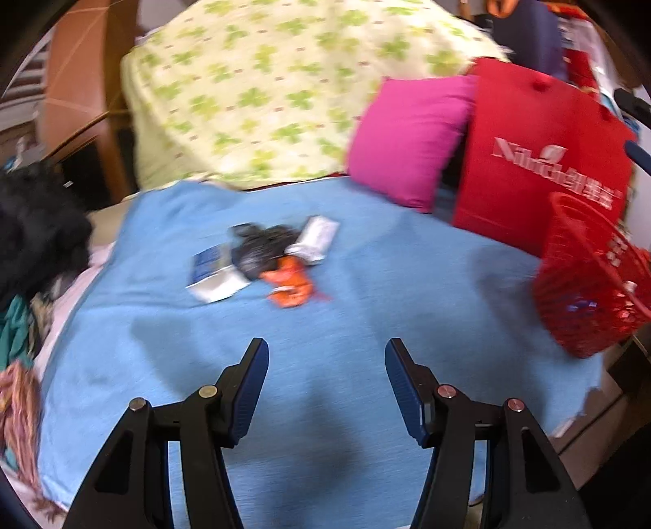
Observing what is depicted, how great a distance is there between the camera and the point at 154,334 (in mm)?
259

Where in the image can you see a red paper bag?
[540, 163]

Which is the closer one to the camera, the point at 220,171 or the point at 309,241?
the point at 309,241

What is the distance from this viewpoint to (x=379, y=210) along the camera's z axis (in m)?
0.488

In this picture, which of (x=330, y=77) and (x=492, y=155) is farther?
(x=330, y=77)

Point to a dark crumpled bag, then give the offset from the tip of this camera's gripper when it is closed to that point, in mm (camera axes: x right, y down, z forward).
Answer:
[263, 248], offset (-77, -73, 172)

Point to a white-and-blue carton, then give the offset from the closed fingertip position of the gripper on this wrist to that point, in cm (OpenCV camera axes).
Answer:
[214,273], offset (-13.9, -4.3, 16.1)

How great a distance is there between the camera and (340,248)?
0.366m

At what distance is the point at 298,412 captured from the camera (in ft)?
0.611

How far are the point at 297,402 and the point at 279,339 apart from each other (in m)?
0.075

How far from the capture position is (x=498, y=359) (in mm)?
204

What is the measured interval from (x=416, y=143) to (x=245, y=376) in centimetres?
52.7

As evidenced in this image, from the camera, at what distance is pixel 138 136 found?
0.705 meters

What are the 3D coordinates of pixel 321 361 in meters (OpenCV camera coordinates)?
(-0.004, 0.077, 0.227)

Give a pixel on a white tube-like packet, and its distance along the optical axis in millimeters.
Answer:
(315, 238), 348 millimeters

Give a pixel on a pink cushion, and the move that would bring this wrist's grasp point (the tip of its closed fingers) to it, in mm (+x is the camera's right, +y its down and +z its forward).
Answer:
[406,138], offset (175, -336, 324)

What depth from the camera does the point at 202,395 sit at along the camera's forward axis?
71 mm

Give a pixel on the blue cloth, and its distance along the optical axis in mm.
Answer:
[365, 326], 255 mm

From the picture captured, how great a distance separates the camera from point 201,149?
0.725 meters

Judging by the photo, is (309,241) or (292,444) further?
(309,241)

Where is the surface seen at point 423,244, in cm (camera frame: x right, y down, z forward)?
(16.0, -5.6, 38.1)

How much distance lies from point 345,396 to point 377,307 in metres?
0.112

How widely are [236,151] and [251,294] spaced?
69.9 cm
